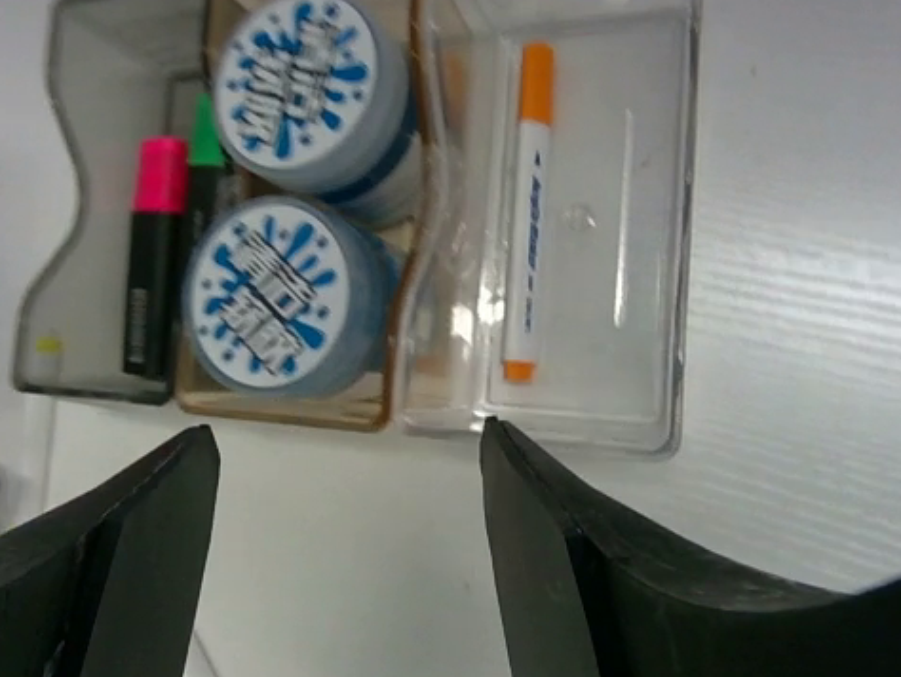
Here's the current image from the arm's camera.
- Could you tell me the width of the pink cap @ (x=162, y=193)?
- 2.2 centimetres.
